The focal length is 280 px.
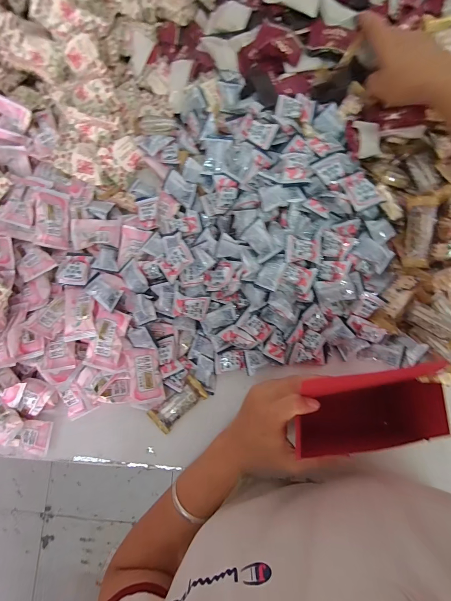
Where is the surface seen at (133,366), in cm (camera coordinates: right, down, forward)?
(-10.8, 7.7, 33.2)

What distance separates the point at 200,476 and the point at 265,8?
1.901ft

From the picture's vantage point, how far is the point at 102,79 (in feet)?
1.24

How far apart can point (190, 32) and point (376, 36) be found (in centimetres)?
26.6

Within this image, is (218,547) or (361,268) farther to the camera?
(361,268)

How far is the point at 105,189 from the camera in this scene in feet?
1.30

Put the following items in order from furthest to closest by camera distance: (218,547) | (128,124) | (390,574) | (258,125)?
(128,124)
(258,125)
(218,547)
(390,574)

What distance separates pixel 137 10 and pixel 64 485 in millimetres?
1335

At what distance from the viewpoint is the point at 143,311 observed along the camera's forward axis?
329 millimetres

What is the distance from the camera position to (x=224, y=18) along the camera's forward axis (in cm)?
37.5

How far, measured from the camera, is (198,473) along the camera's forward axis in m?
0.31

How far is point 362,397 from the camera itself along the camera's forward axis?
0.34 meters

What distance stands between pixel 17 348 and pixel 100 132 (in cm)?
29.7

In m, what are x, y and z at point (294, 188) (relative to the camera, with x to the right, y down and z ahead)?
(0.074, -0.121, 0.308)

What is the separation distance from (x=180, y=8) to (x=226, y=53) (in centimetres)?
14.5

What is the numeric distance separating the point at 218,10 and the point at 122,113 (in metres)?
0.19

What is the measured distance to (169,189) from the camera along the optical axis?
14.36 inches

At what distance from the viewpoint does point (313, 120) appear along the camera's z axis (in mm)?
352

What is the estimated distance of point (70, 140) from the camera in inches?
14.59

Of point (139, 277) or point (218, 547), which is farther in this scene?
point (139, 277)

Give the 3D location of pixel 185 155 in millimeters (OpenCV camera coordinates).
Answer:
(-51, -184, 362)

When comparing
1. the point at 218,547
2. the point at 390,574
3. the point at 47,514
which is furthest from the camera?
the point at 47,514
